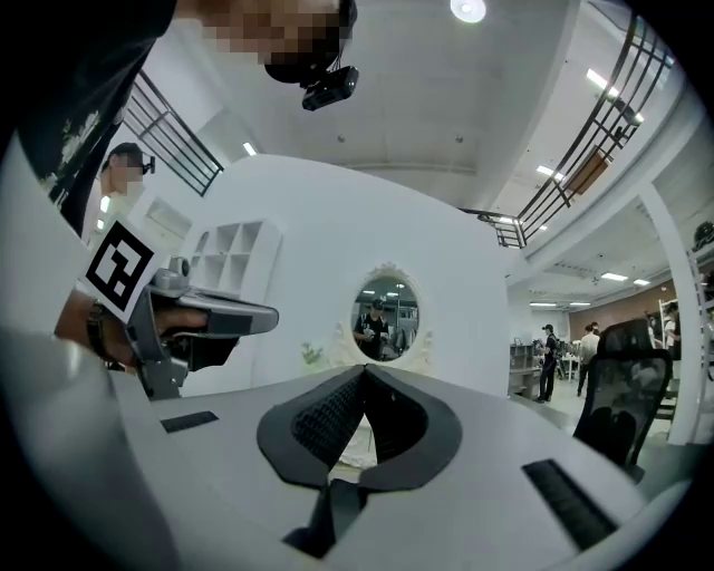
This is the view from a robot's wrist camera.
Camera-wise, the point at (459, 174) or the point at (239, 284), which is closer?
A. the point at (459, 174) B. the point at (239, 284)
B
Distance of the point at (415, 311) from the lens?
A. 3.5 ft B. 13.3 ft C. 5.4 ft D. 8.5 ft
A
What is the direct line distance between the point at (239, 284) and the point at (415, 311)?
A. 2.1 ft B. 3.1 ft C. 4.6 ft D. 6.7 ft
C
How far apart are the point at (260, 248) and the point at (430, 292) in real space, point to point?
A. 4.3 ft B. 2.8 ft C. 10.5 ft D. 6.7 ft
A
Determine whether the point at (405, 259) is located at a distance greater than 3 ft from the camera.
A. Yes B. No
A
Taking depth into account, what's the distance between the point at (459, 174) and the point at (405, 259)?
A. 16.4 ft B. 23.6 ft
A
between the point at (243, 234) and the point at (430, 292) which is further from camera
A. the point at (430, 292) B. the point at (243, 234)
B
